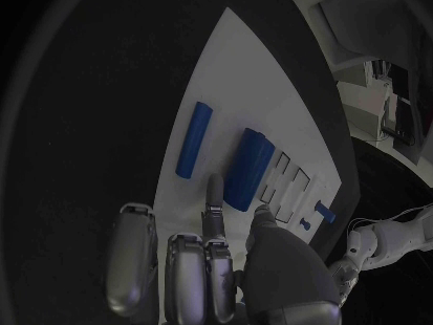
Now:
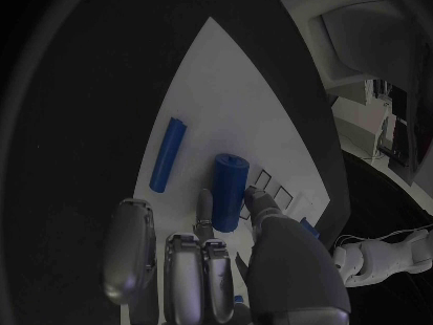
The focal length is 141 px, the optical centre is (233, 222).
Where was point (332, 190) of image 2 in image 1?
[343, 173]
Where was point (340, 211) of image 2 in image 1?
[350, 194]
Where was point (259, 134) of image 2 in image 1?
[277, 119]
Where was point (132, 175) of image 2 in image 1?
[156, 163]
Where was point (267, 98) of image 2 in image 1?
[283, 83]
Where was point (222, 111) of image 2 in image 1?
[244, 97]
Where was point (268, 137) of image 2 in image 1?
[286, 122]
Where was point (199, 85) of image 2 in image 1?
[222, 71]
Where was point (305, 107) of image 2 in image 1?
[316, 92]
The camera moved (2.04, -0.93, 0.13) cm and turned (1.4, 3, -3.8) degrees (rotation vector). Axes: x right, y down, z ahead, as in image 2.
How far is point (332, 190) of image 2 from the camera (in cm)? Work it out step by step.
In image 1: (343, 173)
Lens distortion: too large to triangulate
Depth: about 31.1 cm
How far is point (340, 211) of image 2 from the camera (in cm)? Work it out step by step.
In image 1: (350, 194)
Lens distortion: too large to triangulate
Depth: about 43.0 cm
